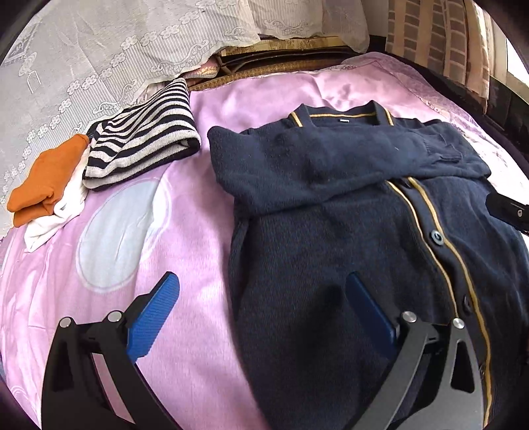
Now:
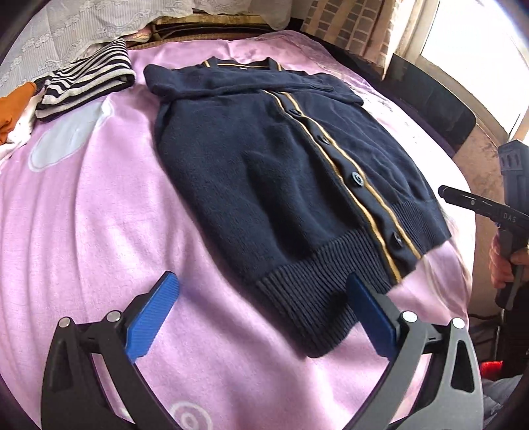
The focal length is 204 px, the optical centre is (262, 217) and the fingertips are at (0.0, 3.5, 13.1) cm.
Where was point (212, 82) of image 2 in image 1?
[311, 164]
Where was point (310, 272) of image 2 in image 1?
out of view
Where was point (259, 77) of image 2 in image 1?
[379, 157]
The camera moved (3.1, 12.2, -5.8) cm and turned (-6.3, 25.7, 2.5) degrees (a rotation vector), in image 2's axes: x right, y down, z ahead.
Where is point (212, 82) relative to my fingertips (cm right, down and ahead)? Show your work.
Match in image 1: (311, 164)
Lens distortion: too large to triangulate
Depth by eye ≈ 23.6 cm
Right of the camera ≈ -7.0 cm
Down from the camera ≈ -19.1 cm
From the fingertips = (right, down, depth) - fingertips = (-7.0, -19.1, 23.6) - (0.0, 3.5, 13.1) = (-7.0, -22.6, 10.5) cm
If I closed now, would that point be between the fingertips? no
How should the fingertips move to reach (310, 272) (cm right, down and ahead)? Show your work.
Match in image 1: out of view, so can't triangulate
Depth by eye ≈ 11.8 cm
Right of the camera ≈ 2.9 cm
Down from the camera ≈ 3.3 cm
From the fingertips = (right, down, depth) - fingertips = (2.9, 3.3, 11.8) - (0.0, 3.5, 13.1) = (2.9, -0.2, -1.3) cm
If I closed now, would that point be between the fingertips? maybe
